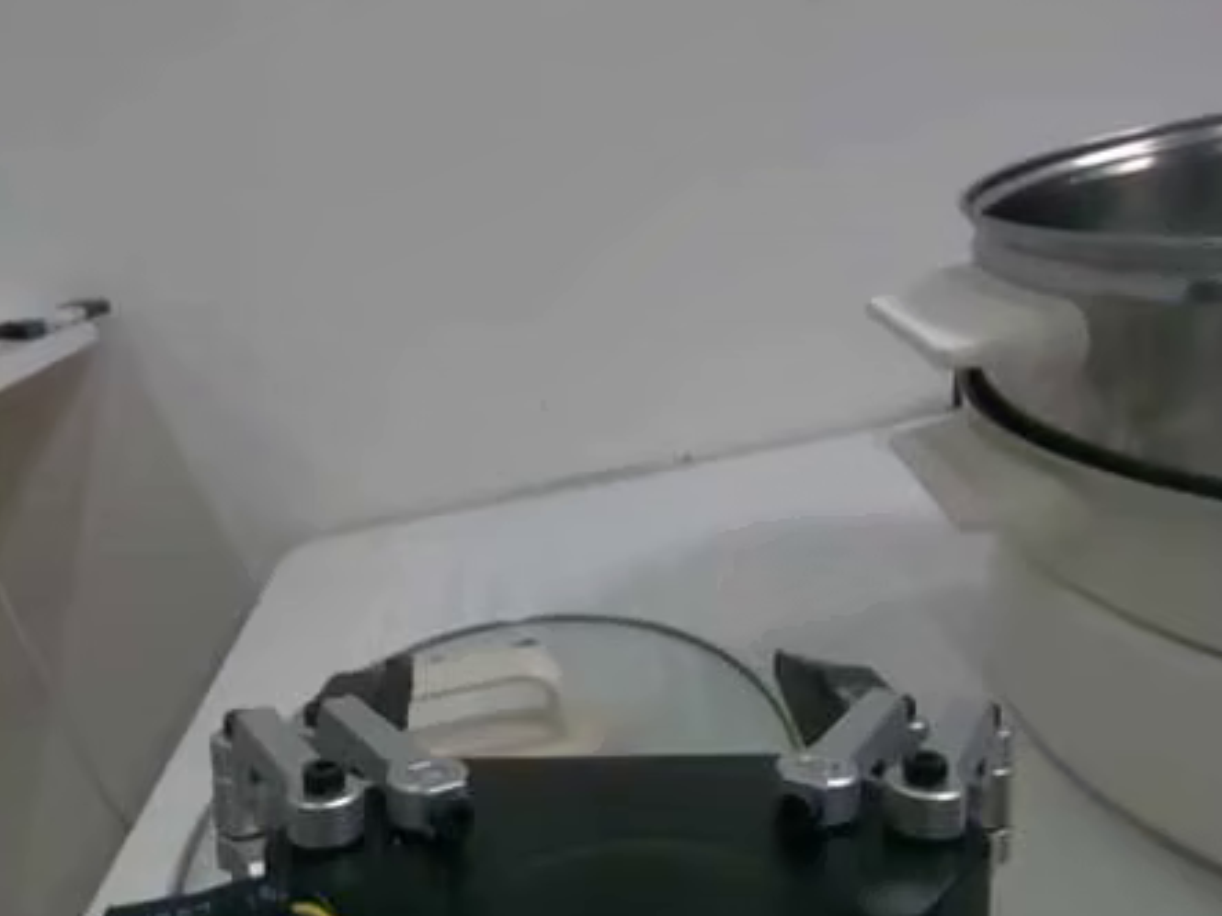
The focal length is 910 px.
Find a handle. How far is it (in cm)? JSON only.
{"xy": [977, 324], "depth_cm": 29.3}
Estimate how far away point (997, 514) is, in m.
0.31
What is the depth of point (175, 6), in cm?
62.1
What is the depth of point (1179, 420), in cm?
25.9
